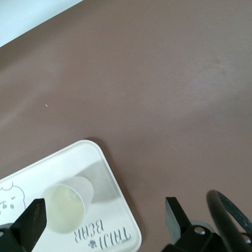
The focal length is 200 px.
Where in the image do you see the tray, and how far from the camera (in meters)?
(101, 173), 0.368 meters

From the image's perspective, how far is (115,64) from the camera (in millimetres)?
361

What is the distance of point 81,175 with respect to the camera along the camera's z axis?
1.226ft

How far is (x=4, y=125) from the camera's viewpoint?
0.393 m

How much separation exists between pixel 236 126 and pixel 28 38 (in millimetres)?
406

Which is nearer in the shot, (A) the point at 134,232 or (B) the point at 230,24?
(B) the point at 230,24

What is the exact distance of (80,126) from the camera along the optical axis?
374mm

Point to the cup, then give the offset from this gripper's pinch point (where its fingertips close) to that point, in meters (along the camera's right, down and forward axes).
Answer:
(68, 202), offset (-0.085, 0.074, 0.188)

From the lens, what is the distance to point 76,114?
374 millimetres

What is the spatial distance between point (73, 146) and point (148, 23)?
0.255m

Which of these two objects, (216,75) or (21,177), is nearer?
(216,75)

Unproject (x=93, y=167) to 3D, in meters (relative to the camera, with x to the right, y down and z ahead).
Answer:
(-0.060, 0.076, 0.370)

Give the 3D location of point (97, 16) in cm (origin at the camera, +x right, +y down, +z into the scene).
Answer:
(-5.1, -19.7, 36.2)

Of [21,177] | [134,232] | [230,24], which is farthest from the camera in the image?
[21,177]

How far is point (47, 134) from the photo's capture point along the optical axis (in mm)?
383

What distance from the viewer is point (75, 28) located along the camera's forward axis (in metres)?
0.368

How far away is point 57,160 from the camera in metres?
0.379

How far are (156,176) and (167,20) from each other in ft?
0.885

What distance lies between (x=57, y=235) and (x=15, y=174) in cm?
14.3
